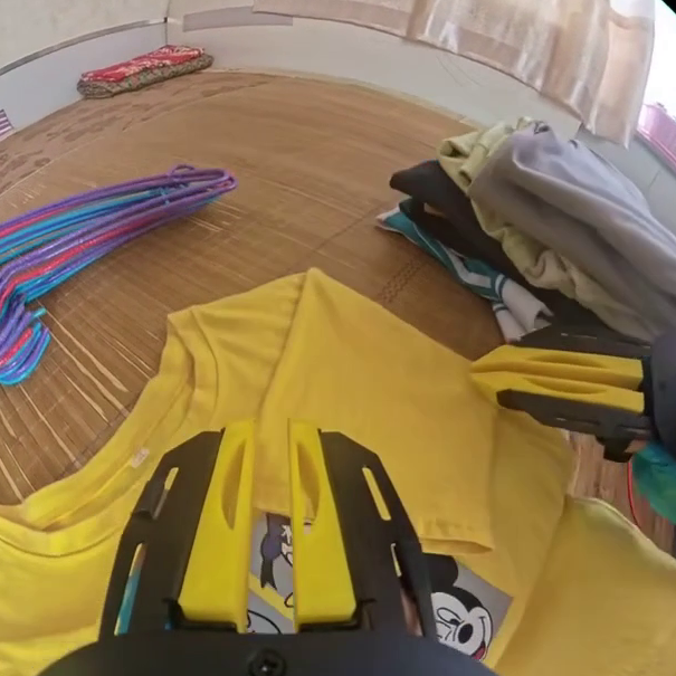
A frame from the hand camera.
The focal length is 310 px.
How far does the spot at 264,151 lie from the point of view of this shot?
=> 64 cm.
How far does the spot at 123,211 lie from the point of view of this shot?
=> 31 cm.
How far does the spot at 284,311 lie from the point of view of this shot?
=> 32 cm.
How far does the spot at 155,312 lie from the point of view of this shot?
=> 31 cm.
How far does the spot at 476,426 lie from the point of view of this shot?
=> 28 cm.
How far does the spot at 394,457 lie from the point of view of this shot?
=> 24 cm.
